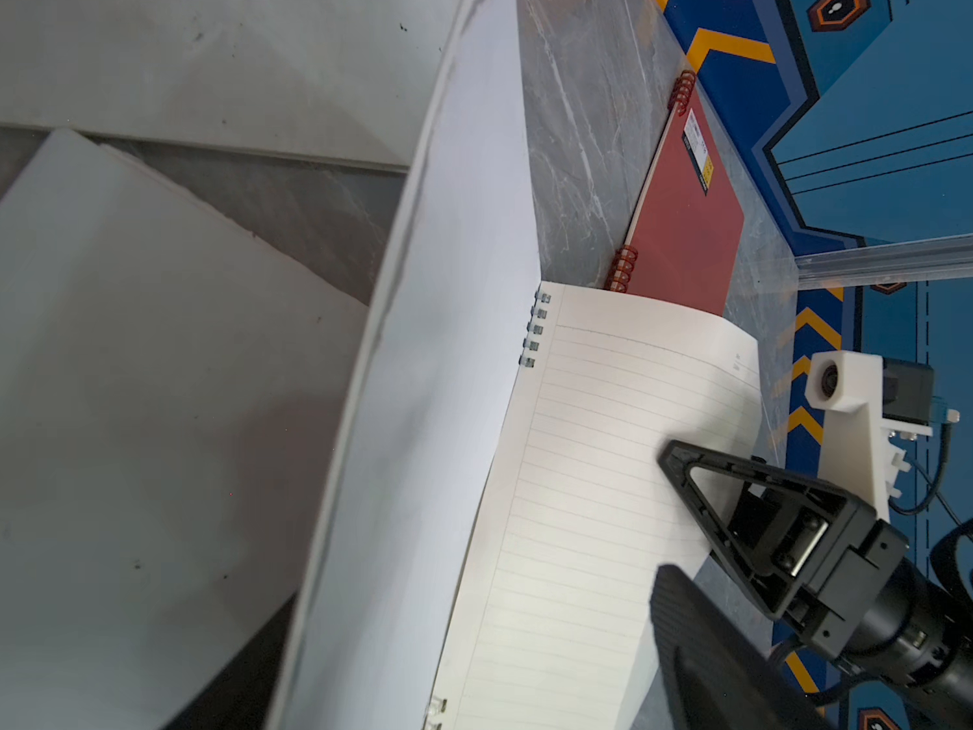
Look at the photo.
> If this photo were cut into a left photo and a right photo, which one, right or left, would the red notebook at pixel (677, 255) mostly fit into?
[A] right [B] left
A
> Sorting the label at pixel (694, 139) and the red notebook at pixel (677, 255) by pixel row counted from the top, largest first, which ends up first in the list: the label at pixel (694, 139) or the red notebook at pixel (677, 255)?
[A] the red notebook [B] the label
A
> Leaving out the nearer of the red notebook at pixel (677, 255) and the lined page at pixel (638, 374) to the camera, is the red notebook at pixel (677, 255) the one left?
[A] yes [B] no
A
